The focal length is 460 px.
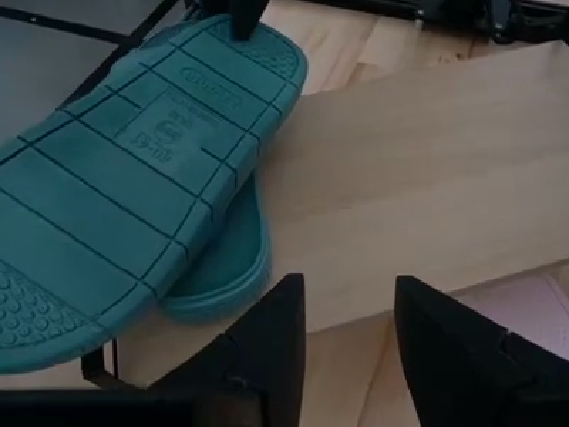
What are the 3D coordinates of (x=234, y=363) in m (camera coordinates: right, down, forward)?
(-0.007, 0.021, 0.065)

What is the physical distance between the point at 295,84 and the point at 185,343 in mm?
170

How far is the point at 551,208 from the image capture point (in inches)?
12.18

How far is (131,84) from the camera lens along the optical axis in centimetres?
25.7

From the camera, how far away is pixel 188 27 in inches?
11.67

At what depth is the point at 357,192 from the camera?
0.330 meters

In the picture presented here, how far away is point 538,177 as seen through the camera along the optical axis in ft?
1.067

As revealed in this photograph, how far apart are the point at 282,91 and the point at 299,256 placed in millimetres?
106

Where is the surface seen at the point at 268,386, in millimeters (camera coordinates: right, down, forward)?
(-2, 23, 60)

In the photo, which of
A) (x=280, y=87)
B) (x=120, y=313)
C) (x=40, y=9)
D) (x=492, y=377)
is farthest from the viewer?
(x=40, y=9)

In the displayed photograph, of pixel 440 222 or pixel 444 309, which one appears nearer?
pixel 444 309

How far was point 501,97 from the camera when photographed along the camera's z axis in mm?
374

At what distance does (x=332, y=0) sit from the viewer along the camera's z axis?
715mm

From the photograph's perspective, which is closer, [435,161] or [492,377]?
[492,377]

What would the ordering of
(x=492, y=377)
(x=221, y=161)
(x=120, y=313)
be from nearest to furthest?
(x=492, y=377) → (x=120, y=313) → (x=221, y=161)

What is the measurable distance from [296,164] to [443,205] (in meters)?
0.111

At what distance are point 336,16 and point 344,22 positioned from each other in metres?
0.019

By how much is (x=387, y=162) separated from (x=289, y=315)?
27.8 centimetres

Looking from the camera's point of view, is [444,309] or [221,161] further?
[221,161]

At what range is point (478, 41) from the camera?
0.641 meters

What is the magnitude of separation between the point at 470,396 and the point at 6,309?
0.578 feet

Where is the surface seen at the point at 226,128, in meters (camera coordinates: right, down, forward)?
(-0.032, -0.047, 0.259)

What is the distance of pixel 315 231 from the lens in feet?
1.030
